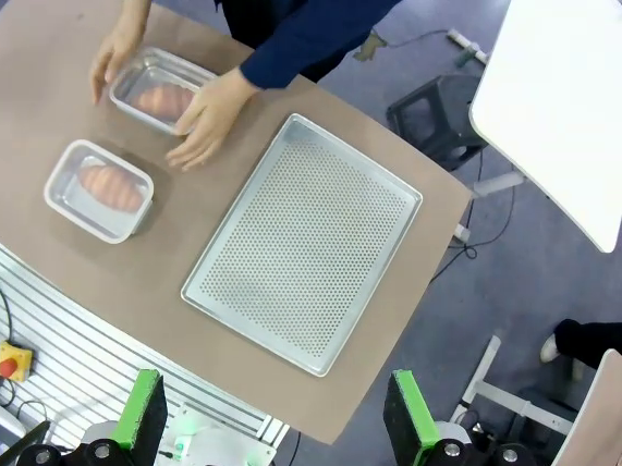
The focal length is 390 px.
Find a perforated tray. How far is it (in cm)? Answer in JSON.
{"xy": [289, 271], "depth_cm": 71.7}
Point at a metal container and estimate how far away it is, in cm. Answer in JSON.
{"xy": [66, 196], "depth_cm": 67.1}
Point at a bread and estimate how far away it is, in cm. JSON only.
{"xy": [110, 184], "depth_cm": 64.5}
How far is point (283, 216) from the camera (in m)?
0.716
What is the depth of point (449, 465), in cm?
8.3
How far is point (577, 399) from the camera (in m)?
1.784
